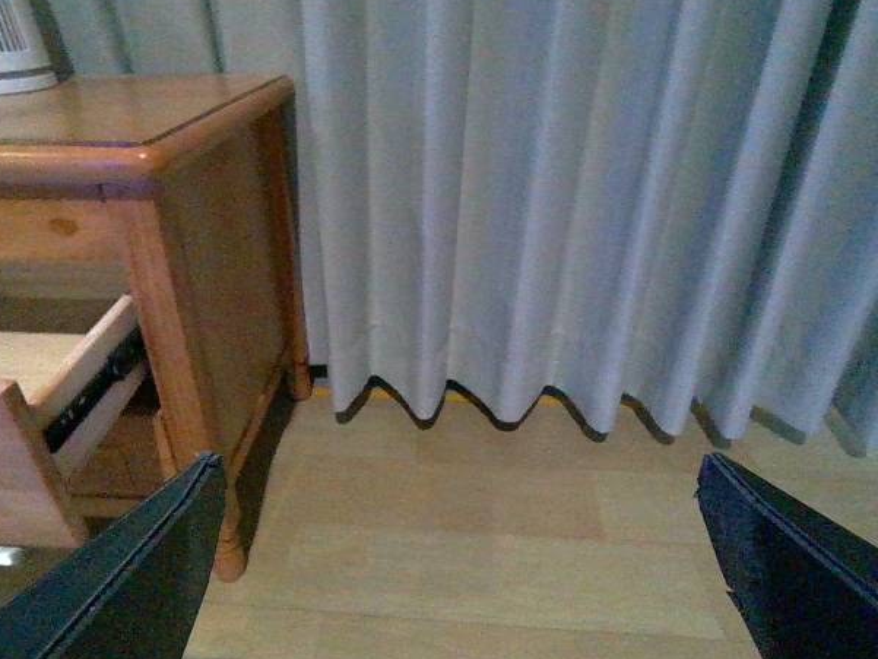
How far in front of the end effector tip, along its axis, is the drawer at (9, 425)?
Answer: 19.3 centimeters
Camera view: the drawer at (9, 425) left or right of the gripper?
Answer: Left
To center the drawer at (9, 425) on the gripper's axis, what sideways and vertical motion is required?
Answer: 24.5 centimeters to the left, 14.1 centimeters down
